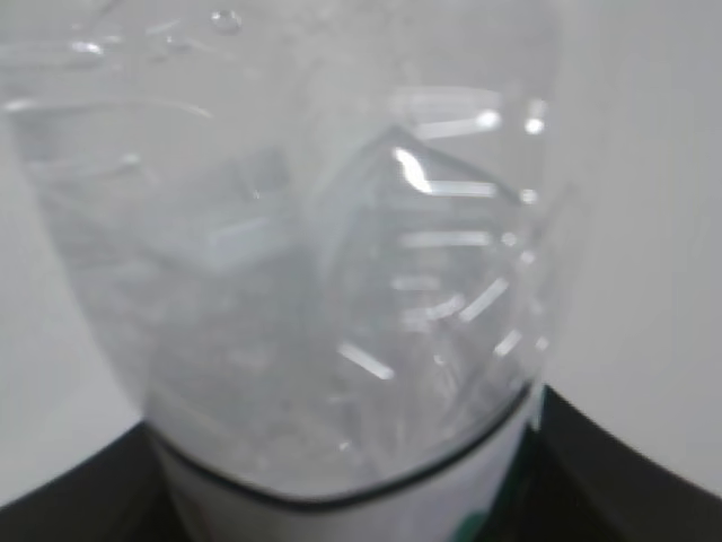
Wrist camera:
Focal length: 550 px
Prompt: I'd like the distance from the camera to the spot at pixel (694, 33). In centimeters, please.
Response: 39.4cm

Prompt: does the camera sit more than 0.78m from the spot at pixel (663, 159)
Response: no

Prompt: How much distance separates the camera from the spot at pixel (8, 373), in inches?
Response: 11.2in

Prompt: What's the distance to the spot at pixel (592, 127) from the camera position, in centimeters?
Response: 37.2cm

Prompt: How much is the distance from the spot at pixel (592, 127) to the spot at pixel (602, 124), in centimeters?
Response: 0.7cm

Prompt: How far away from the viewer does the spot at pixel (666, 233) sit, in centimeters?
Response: 36.3cm

